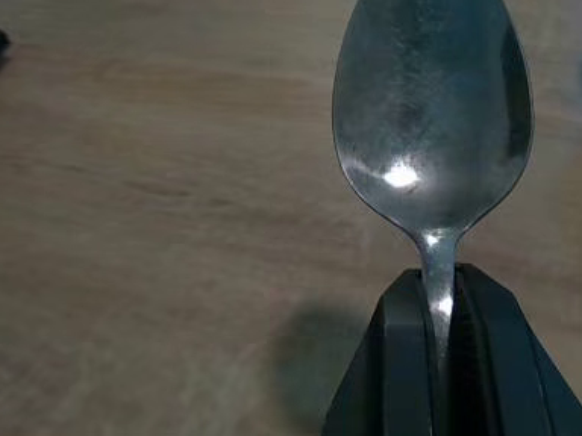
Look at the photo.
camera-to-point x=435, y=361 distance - 73 millimeters
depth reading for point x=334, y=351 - 156 millimeters
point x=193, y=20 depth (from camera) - 340 millimeters
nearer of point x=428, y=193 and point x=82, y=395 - Point x=428, y=193
